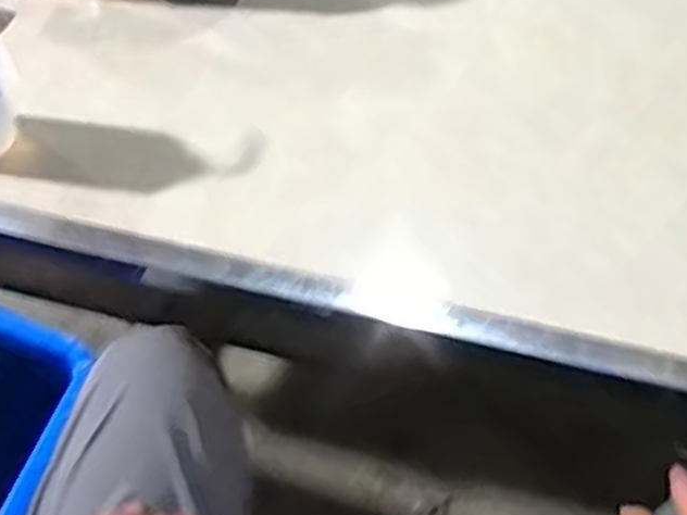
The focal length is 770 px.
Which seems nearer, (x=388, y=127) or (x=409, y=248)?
(x=409, y=248)

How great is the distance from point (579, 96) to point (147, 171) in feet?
1.445

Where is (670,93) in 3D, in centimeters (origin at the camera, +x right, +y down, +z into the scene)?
(34.1, -17.1, 77.1)

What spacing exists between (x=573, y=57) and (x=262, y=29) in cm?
34.2

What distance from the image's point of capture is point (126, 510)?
1.973ft

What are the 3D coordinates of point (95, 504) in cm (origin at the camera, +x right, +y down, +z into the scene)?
(-18.3, 17.7, 62.0)

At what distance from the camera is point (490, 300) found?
0.658m

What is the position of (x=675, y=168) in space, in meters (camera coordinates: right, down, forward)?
(0.317, -0.086, 0.718)

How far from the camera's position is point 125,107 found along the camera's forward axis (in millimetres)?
741

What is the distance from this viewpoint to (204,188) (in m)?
0.702

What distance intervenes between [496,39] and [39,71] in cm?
48.3

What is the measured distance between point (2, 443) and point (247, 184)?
340mm

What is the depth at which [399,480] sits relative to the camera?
1.056m

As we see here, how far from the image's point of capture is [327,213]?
683 millimetres

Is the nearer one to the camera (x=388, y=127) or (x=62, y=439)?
(x=62, y=439)

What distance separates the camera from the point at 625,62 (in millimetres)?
804

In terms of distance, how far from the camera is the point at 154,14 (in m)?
0.822

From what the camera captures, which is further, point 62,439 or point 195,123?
point 195,123

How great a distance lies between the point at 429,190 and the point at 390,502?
49.4 centimetres

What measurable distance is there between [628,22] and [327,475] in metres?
0.675

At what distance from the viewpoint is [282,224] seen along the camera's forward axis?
677mm
